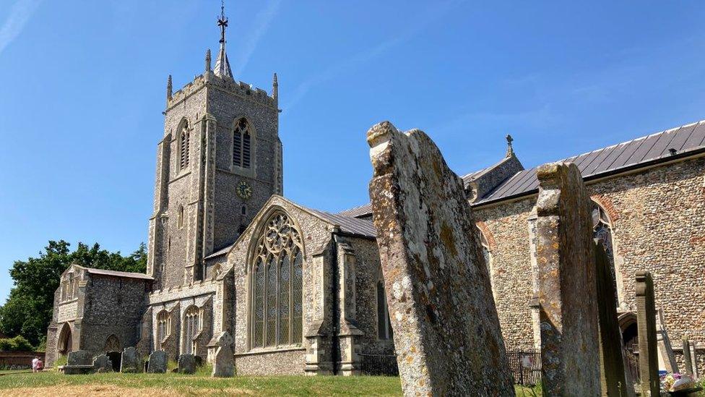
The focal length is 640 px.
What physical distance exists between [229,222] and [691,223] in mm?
28615

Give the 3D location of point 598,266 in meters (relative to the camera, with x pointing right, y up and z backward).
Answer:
(2.87, -0.79, -7.46)

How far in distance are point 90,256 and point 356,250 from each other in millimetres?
38352

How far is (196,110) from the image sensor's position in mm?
43500

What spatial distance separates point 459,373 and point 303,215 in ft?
66.0

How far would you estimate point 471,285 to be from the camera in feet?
16.3

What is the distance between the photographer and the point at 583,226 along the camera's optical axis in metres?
6.67

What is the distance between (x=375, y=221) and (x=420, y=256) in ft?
1.27

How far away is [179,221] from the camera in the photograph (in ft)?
138

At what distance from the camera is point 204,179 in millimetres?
40875

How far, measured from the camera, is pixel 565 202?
19.6 feet

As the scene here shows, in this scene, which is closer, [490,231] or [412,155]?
[412,155]

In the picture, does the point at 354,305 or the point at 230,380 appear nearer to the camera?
the point at 230,380

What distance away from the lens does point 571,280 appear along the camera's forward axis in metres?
5.79

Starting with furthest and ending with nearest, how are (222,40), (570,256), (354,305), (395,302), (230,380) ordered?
(222,40), (354,305), (230,380), (570,256), (395,302)

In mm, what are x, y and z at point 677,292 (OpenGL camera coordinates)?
(9506, -2743, -18656)

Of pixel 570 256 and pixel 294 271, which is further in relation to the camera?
pixel 294 271

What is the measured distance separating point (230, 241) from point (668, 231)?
27.5 m

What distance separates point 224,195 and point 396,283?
1507 inches

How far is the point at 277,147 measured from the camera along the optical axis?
45.1 metres

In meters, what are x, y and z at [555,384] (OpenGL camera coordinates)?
(1.61, -1.48, -5.08)

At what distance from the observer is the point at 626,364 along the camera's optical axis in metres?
9.48

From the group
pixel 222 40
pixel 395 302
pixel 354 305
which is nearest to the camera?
pixel 395 302
